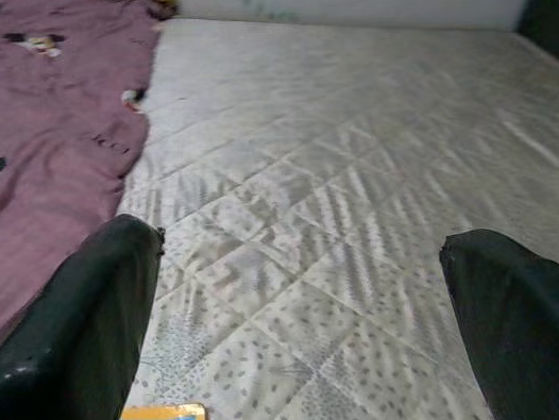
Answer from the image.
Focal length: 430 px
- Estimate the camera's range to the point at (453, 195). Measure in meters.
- 0.731 meters.
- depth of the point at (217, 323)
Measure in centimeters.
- 49.5 centimeters.
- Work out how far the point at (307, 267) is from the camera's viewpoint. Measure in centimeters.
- 57.5 centimeters.
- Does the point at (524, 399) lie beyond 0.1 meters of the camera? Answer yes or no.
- No.
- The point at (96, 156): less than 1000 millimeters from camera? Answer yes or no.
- Yes.
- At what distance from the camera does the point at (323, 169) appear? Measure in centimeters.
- 74.8 centimeters.
